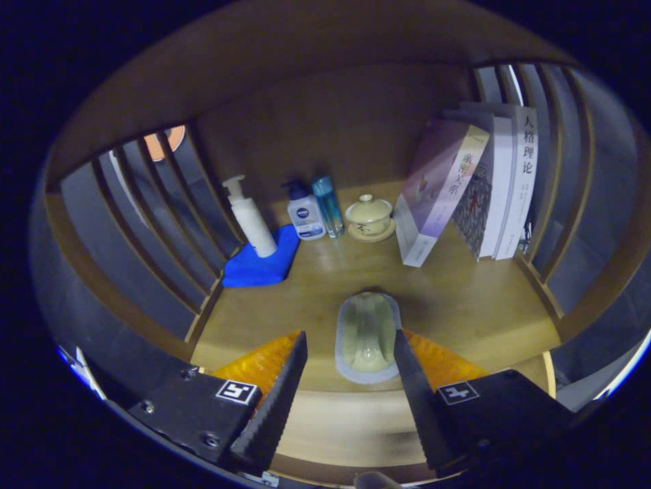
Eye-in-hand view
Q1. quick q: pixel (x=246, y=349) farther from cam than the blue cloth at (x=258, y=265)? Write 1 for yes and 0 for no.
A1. 0

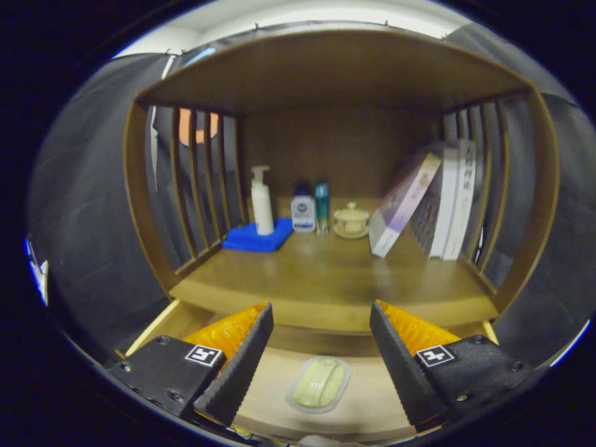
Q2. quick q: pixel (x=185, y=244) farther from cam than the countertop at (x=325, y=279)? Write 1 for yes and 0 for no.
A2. 1

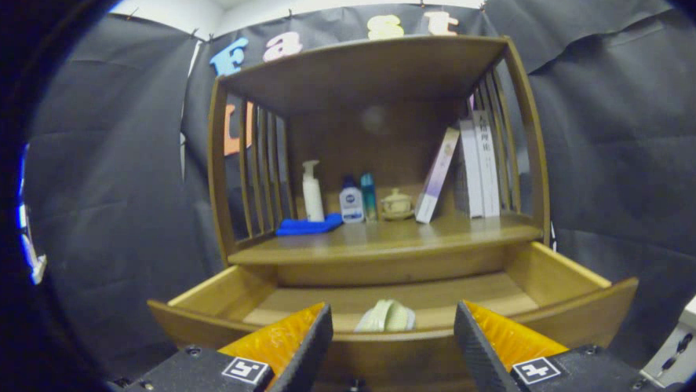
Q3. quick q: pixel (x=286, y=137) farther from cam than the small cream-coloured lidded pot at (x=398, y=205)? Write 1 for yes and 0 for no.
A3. 1

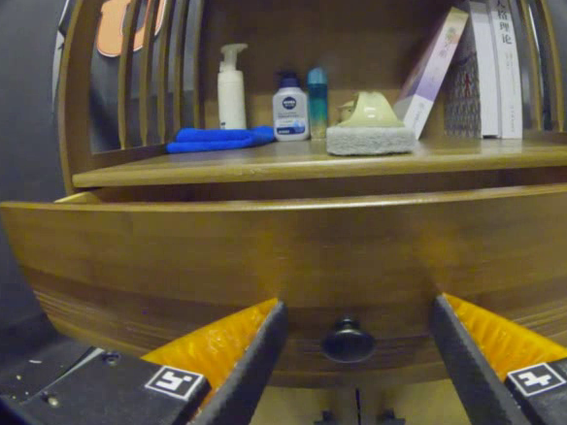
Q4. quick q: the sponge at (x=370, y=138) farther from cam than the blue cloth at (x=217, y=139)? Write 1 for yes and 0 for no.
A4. 0

